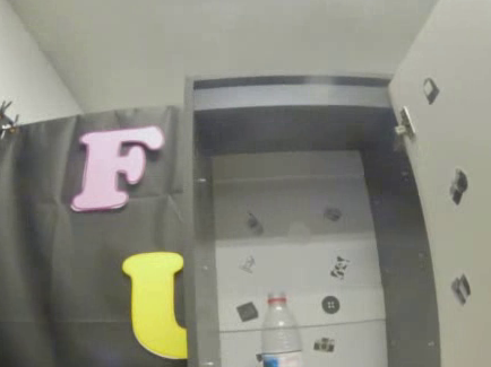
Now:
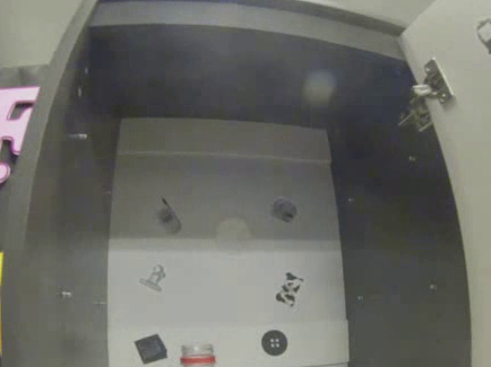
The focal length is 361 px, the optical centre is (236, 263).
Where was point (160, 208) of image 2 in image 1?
[247, 217]
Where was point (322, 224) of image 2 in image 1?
[360, 220]
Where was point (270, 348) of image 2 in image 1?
[328, 308]
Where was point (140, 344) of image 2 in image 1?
[240, 309]
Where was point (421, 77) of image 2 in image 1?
[399, 120]
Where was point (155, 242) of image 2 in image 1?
[247, 240]
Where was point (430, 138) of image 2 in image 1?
[408, 161]
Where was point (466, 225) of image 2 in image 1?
[427, 215]
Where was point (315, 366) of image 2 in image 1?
[360, 321]
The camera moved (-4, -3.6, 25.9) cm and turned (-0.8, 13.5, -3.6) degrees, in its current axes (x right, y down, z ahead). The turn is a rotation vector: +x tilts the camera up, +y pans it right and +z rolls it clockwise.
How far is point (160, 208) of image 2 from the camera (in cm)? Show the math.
Match in image 1: (247, 217)
Lens distortion: too large to triangulate
Depth by eye ≈ 53.7 cm
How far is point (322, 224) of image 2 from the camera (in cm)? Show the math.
Match in image 1: (360, 220)
Lens distortion: too large to triangulate
Depth by eye ≈ 57.4 cm
